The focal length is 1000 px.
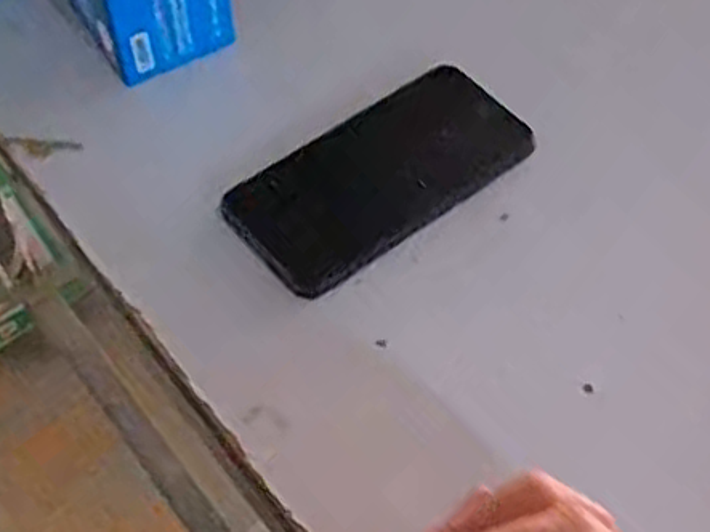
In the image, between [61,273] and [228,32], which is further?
[61,273]

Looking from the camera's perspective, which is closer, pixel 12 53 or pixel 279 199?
pixel 279 199

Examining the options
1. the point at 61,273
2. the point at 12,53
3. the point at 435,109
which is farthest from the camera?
the point at 61,273

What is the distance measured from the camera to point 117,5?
534 millimetres

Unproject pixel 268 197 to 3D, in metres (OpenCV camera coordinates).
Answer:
(-0.044, -0.035, 0.513)

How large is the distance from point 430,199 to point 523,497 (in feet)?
0.658

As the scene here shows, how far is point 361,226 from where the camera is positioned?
0.503 m

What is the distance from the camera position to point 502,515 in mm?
348

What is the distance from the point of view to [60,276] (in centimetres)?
122.6

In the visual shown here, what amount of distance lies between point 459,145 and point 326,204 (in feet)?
0.258

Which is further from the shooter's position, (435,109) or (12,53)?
(12,53)

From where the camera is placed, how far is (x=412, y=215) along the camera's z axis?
506 millimetres

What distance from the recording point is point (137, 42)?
555 mm

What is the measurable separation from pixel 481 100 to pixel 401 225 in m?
0.092

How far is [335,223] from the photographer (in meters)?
0.505

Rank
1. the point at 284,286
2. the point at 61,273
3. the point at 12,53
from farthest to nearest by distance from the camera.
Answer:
1. the point at 61,273
2. the point at 12,53
3. the point at 284,286

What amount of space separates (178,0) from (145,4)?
0.061ft

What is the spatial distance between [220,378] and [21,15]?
294 millimetres

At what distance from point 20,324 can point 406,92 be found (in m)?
0.928

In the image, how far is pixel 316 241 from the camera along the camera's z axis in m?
0.500

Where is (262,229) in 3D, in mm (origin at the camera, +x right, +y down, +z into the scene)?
(-47, -18, 504)

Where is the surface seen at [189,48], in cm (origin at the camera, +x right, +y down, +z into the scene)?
(-9.4, -12.4, 57.5)

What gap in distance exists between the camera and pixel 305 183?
0.518m
